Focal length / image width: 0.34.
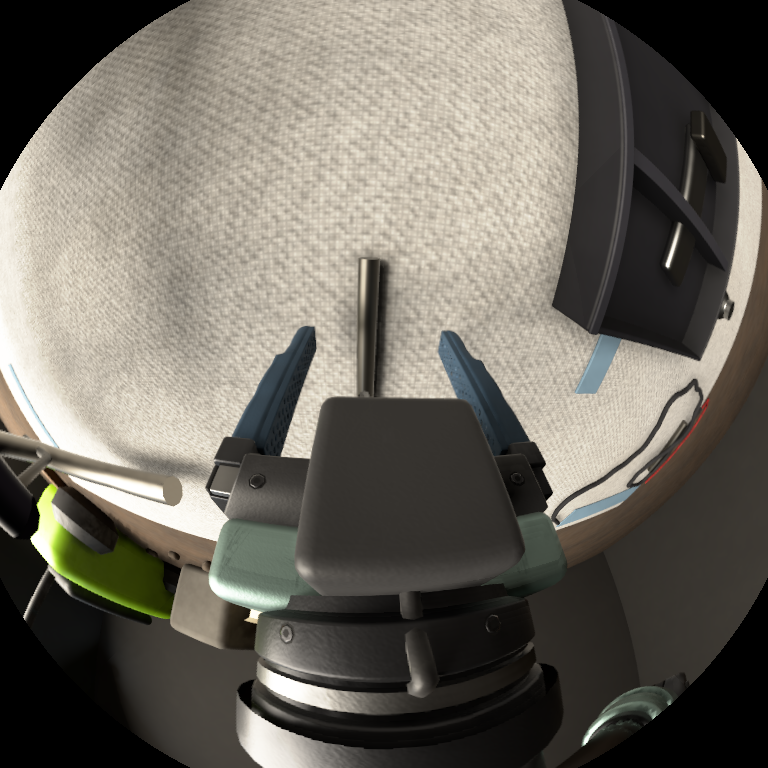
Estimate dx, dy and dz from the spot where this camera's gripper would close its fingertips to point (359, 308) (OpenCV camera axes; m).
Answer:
(-0.013, -0.021, 0.001)

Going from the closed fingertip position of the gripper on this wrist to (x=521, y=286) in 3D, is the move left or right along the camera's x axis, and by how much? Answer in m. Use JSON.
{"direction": "right", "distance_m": 0.109}

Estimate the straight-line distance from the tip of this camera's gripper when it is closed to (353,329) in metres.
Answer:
0.031

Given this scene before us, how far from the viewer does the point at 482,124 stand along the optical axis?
0.099 m

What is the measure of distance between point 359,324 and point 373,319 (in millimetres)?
10

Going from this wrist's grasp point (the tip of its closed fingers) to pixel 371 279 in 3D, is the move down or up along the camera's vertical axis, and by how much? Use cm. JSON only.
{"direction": "up", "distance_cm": 3.7}

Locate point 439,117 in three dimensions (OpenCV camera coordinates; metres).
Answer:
(0.035, -0.168, 0.099)

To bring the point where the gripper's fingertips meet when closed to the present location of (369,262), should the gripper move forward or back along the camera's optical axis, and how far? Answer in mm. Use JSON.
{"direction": "back", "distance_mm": 19}

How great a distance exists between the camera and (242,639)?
68.2cm

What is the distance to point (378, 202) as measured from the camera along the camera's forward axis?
0.445 ft

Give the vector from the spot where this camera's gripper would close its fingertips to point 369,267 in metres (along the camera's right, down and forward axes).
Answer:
(-0.005, -0.043, -0.017)

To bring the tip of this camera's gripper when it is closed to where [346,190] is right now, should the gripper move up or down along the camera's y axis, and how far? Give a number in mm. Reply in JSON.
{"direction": "up", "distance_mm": 92}

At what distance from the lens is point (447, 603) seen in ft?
0.097

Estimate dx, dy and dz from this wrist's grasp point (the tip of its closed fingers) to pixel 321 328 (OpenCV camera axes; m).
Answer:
(-0.043, -0.012, 0.020)

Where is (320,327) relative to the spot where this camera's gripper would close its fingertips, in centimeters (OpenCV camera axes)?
(-4.4, -1.3, 2.0)

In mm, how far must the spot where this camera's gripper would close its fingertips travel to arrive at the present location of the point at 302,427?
132

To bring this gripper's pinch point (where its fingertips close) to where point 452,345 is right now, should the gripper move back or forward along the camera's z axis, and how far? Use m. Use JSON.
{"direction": "back", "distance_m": 0.020}

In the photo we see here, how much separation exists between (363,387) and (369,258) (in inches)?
3.85

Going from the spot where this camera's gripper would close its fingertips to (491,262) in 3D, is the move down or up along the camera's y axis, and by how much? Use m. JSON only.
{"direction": "up", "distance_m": 0.057}
